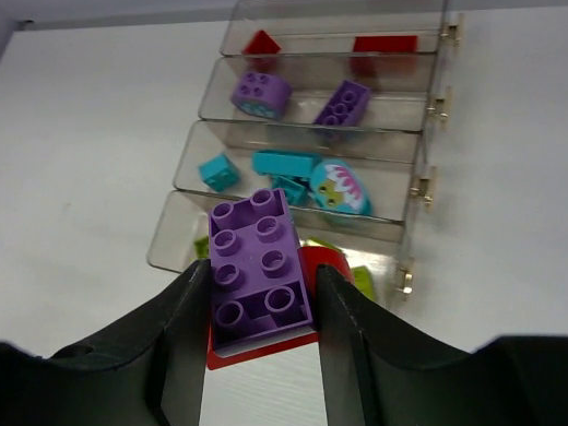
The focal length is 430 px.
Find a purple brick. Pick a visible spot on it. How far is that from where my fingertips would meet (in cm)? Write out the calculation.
Where the fingertips would meet: at (263, 272), depth ≈ 14.9 cm
Purple brick: at (261, 94), depth ≈ 44.7 cm
Forward = object depth - fingertip depth = 44.7 - 14.9 = 29.8 cm
Right of the fingertips ≈ -0.2 cm
Down from the fingertips ≈ -14.3 cm
Straight-line distance = √(forward² + right² + down²) = √(29.8² + (-0.2)² + (-14.3)²) = 33.1 cm
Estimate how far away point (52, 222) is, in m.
0.551
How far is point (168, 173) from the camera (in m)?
0.509
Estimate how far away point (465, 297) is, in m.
0.351
